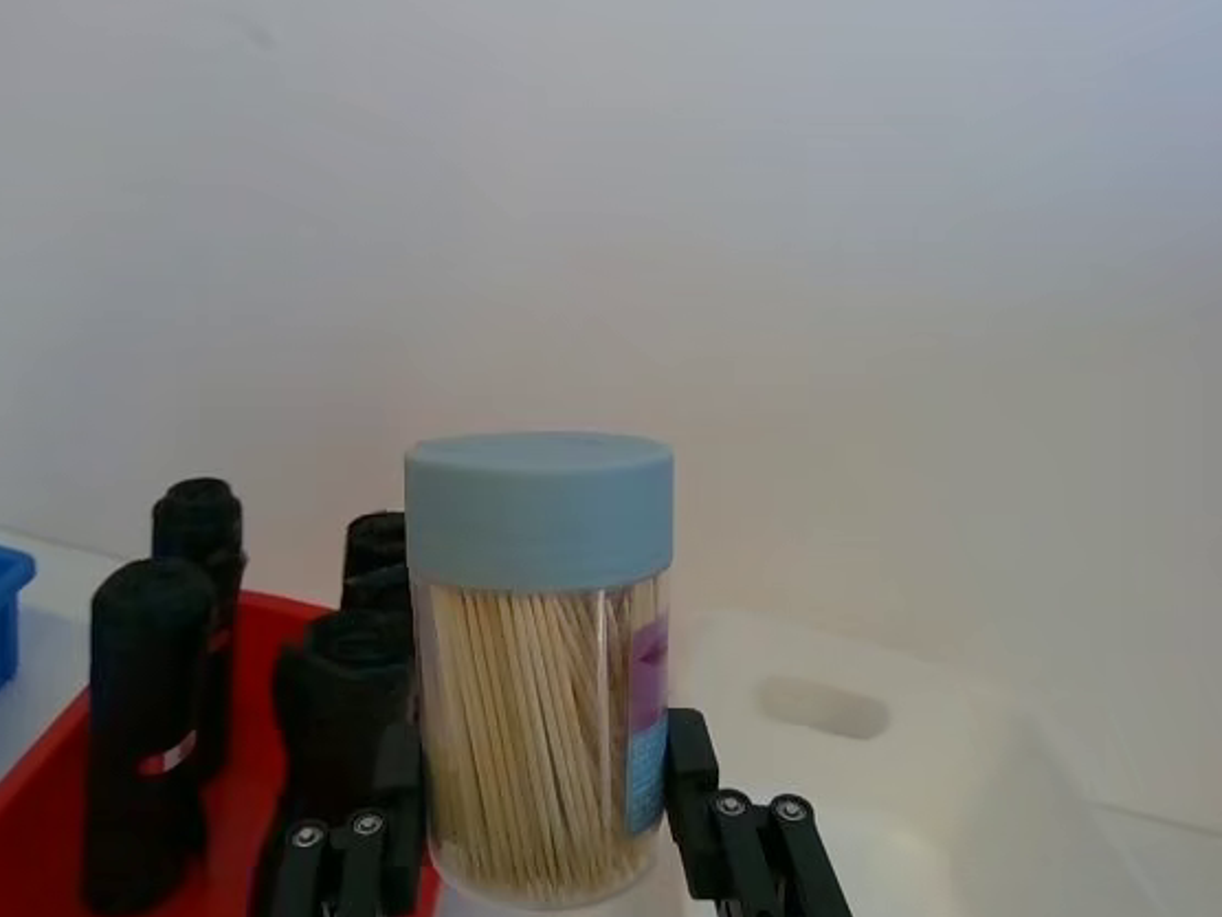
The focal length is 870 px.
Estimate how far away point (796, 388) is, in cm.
48.6
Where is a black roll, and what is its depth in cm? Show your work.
Position in the image: (154, 612)
Opposite edges: (91, 735), (196, 739)
Size in pixels = sqrt((196 - 91)**2 + (739 - 735)**2) = 105 px
Actual size ~ 3.8 cm
Distance from the camera = focal length * actual size / size in pixels = 870 * 3.8 / 105 = 31.5 cm
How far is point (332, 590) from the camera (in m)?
0.586
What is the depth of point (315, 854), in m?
0.135
